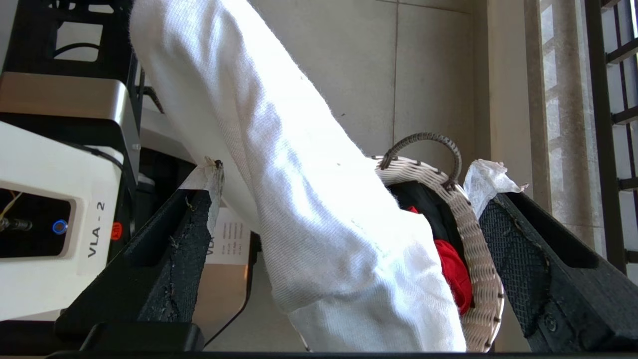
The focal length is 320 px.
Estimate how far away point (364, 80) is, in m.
0.97
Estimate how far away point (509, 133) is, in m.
0.80
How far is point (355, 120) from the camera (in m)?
0.94
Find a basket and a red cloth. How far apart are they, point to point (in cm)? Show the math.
Basket: pixel (399, 170), depth ≈ 59.3 cm
Red cloth: pixel (455, 270), depth ≈ 55.6 cm
Difference across the image ≈ 19.5 cm
Depth difference = 59.3 − 55.6 = 3.7 cm
Total distance = √(difference across the image² + depth difference²) = √(19.5² + 3.7²) = 19.8 cm
